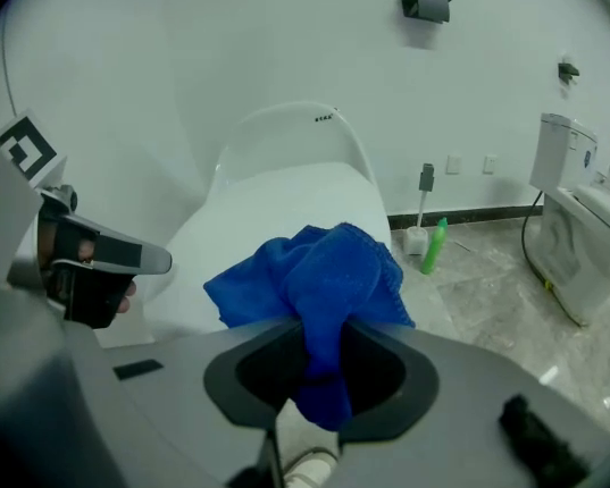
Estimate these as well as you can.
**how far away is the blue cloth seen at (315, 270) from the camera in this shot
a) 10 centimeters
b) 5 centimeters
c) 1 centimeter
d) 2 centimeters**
a)

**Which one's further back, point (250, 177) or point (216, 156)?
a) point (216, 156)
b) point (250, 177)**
a)

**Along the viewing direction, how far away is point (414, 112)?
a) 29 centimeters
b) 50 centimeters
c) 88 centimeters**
b)

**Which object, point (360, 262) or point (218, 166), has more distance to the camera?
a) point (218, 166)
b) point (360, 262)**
a)

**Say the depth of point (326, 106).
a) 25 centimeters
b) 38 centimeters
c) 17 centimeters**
b)

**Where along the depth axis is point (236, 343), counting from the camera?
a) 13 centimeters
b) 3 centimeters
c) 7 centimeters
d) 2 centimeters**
c)

